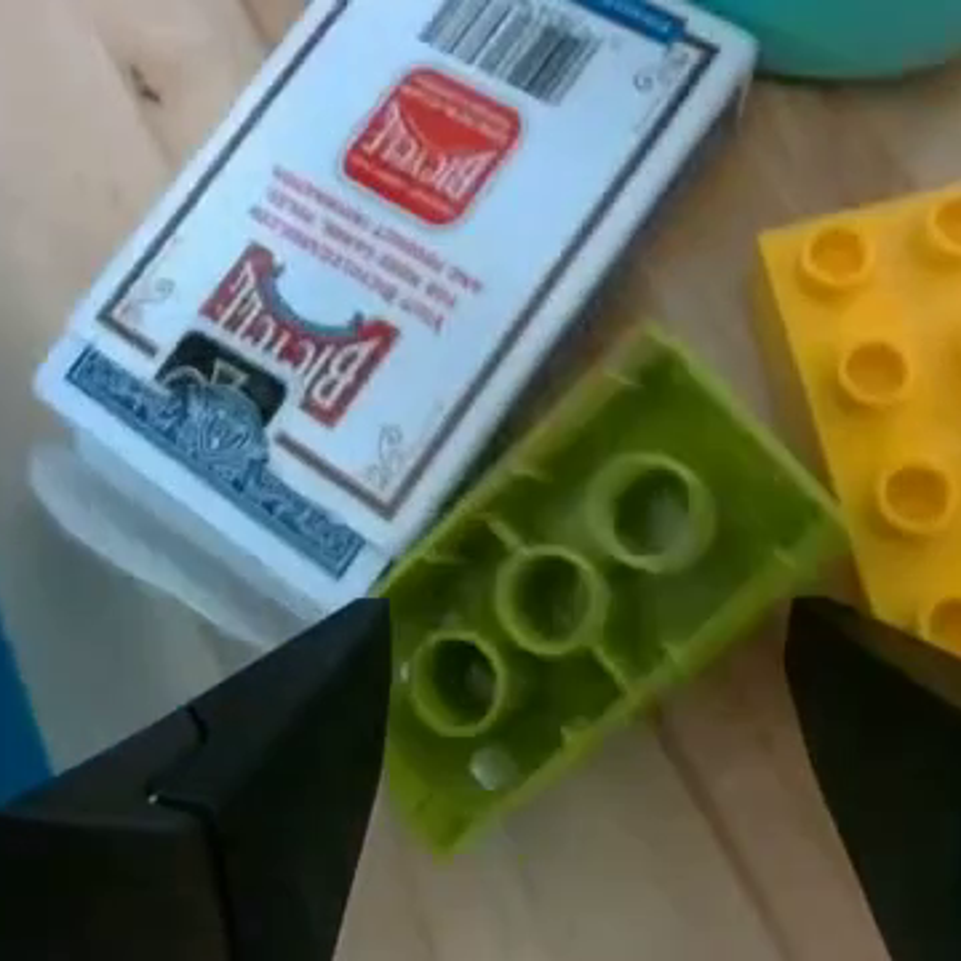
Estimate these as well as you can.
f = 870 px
Compute the x-y correction (end-effector frame, no approach) needed to point the gripper at the yellow brick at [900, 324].
Options: left: 0.038m, down: 0.038m | right: 0.038m, up: 0.038m | right: 0.038m, down: 0.038m | left: 0.038m, up: 0.038m
right: 0.038m, up: 0.038m
Question for the scene: gripper goes 0.02m ahead in its facing direction — is the teal bin at [876, 38] still beyond it?
Options: No | Yes
Yes
In the photo, does the teal bin at [876, 38] appear to the left of the hand?
Options: No | Yes
No
Along the tool's pointing axis, how far past the tip is the yellow brick in m?
0.013m.
